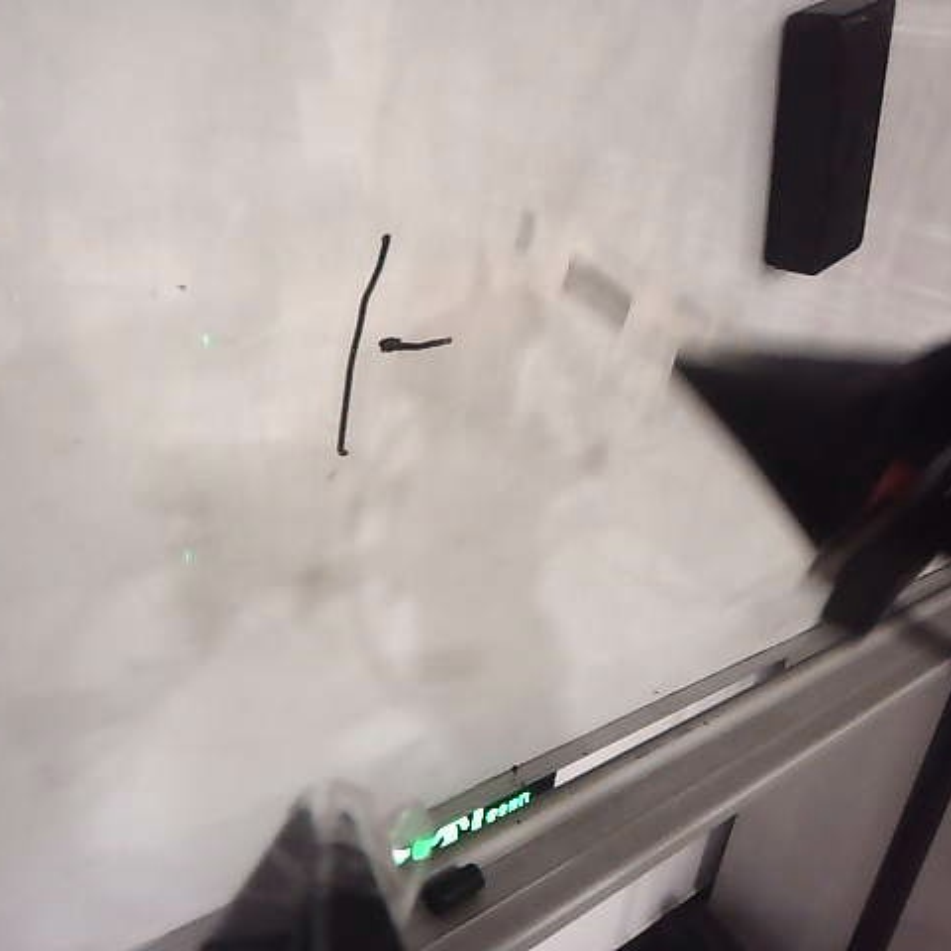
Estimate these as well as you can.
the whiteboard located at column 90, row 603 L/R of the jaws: Left.
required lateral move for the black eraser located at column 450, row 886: Right.
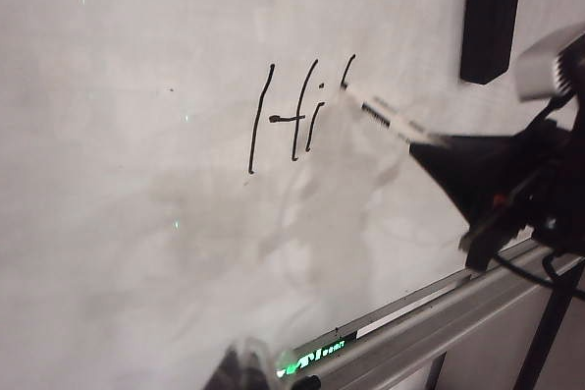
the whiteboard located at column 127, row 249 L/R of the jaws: Left.
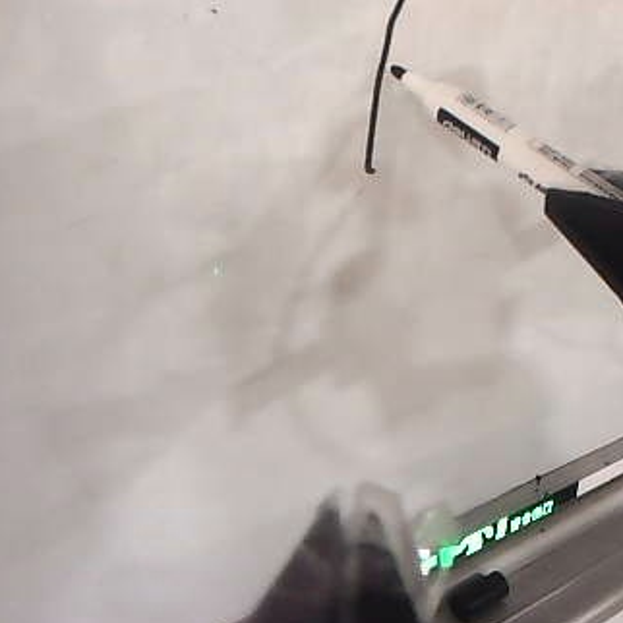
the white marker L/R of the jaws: Right.
